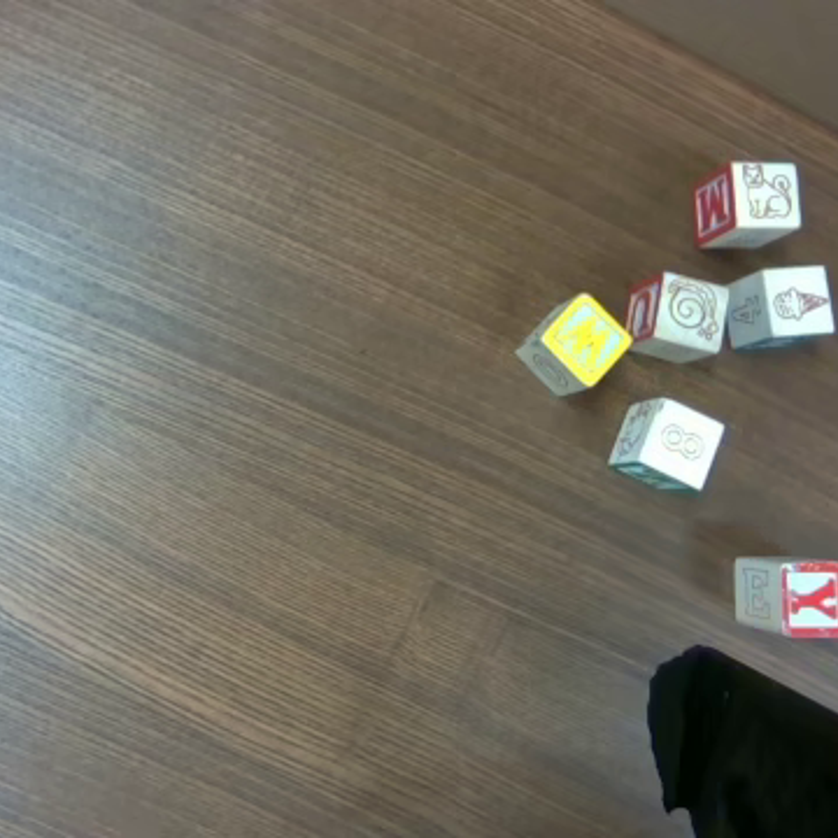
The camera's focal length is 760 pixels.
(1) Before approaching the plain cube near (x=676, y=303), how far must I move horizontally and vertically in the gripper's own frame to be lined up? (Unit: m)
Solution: Right: 0.156 meters; down: 0.024 meters
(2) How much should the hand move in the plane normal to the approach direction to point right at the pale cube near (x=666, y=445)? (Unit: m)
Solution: Right: 0.149 meters; down: 0.075 meters
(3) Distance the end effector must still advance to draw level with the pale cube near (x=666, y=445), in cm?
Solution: Approximately 20.6 centimeters
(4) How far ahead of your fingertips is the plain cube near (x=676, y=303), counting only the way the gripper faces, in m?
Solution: Approximately 0.238 meters
